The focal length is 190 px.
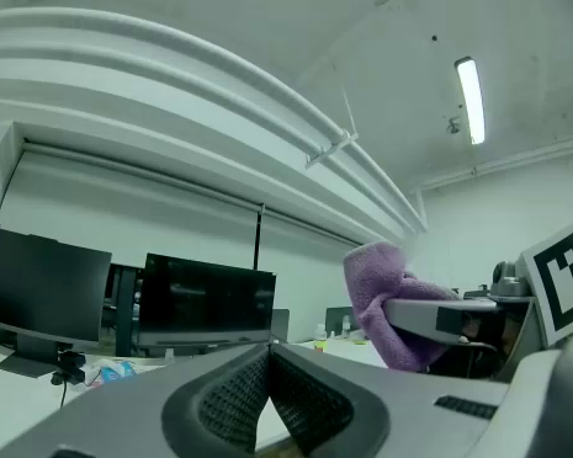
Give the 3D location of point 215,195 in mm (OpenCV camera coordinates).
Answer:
(-515, -255, 1298)

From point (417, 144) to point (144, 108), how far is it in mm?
3337

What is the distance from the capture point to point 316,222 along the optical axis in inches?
74.60

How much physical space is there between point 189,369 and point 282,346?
54 mm

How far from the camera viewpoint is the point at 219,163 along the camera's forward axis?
1171 mm

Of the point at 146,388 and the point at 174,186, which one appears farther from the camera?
the point at 174,186

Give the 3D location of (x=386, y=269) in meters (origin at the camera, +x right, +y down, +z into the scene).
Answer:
(0.109, 0.041, 0.189)

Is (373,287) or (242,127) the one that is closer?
(373,287)

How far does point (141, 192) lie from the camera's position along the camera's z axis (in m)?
0.984

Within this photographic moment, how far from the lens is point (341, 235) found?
2.254m

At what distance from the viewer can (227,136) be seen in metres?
1.121

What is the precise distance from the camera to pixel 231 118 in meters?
1.168

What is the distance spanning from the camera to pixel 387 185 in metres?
1.629

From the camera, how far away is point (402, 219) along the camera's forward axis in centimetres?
232.7

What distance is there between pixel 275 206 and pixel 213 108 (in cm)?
87.3

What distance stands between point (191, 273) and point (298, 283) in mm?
1149

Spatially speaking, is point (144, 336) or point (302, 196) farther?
point (302, 196)

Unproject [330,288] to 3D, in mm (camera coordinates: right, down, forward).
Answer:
(495, 648, 1960)

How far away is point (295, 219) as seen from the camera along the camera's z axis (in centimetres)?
178.1

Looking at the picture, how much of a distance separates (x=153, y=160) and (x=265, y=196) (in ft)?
2.670

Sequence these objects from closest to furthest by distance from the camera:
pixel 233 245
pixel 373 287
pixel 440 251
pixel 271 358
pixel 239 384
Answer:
1. pixel 239 384
2. pixel 271 358
3. pixel 373 287
4. pixel 233 245
5. pixel 440 251

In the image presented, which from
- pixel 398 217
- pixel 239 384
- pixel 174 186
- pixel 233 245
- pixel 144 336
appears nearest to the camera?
pixel 239 384

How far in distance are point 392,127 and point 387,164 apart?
2.593 ft
